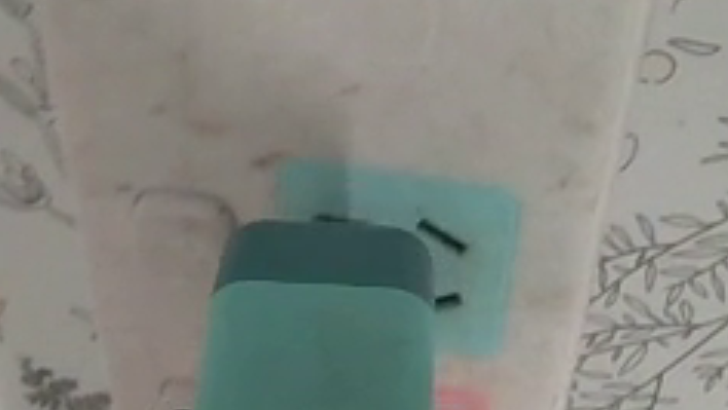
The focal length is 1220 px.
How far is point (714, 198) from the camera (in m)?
0.19
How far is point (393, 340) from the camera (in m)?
0.14
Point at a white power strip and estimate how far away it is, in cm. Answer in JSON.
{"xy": [322, 10], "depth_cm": 14.0}
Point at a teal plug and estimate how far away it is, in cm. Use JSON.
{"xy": [313, 405], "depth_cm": 13.1}
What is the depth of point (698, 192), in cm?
19.3
